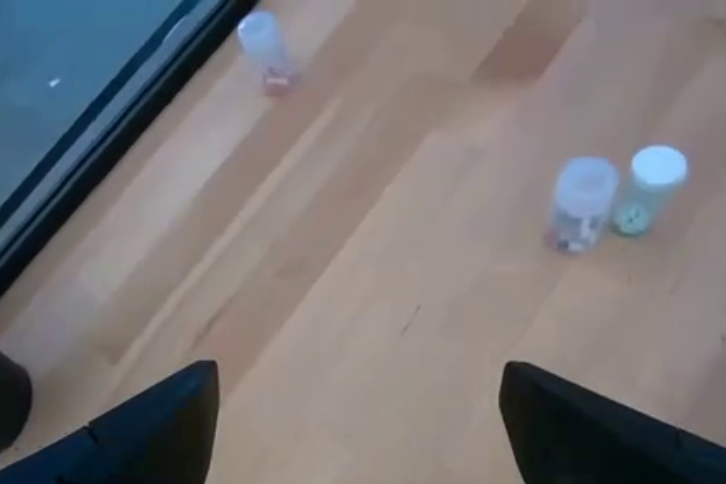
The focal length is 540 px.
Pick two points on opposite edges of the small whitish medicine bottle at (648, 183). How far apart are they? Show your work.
True span: about 6.1 cm
Edges: (615, 227), (675, 149)
Apparent span = sqrt((675 - 615)^2 + (227 - 149)^2) = 98 px
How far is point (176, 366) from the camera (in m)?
0.401
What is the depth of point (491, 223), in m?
0.376
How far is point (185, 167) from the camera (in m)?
0.477
